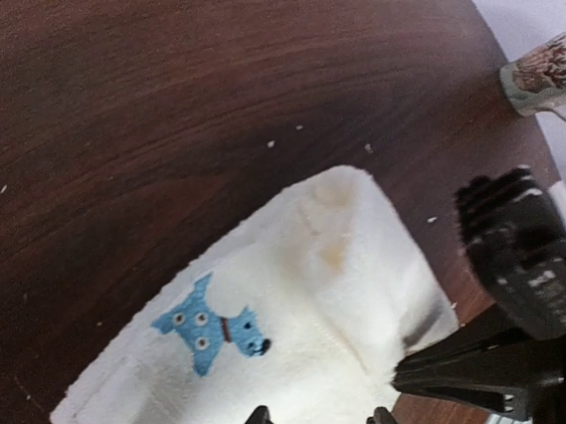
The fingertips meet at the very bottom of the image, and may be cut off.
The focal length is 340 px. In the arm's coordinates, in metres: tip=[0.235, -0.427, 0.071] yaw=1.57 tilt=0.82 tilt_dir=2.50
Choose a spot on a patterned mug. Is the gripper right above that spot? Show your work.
Patterned mug: at (554, 75)
Spot straight below the gripper: (259, 391)
Error right in the image ≈ 0.307 m
Error up in the image ≈ 0.292 m
Image right, in the arm's axes = (cos(yaw), sin(yaw)) = (cos(1.57), sin(1.57)) = (0.001, 1.000)
Image up, in the arm's axes = (-sin(yaw), cos(yaw)) = (-1.000, 0.001)
Move = error right * image right + error up * image up = 0.307 * (0.001, 1.000) + 0.292 * (-1.000, 0.001) = (-0.292, 0.307) m
New position = tip + move = (0.235, -0.427) + (-0.292, 0.307) = (-0.057, -0.120) m
Length of the move = sqrt((-0.292)^2 + 0.307^2) = 0.424 m
Lined up (within 0.02 m)? 0.424 >= 0.02, so no
